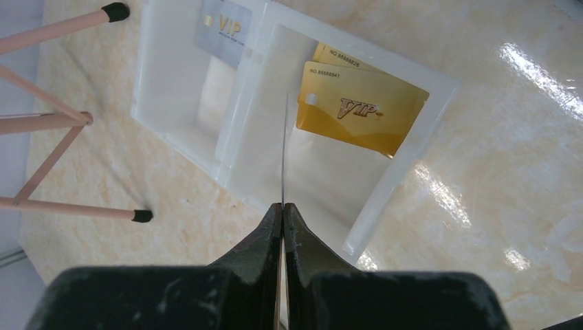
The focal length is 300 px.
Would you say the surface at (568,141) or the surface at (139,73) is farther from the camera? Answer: surface at (139,73)
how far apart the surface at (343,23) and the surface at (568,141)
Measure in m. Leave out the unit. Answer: 0.175
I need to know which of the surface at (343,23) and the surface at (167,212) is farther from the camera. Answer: surface at (167,212)
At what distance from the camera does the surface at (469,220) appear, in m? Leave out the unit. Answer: 0.227
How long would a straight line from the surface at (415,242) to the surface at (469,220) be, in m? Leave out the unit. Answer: 0.046
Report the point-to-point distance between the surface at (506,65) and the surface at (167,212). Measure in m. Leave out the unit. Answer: 0.423
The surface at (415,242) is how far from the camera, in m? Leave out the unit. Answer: 0.252
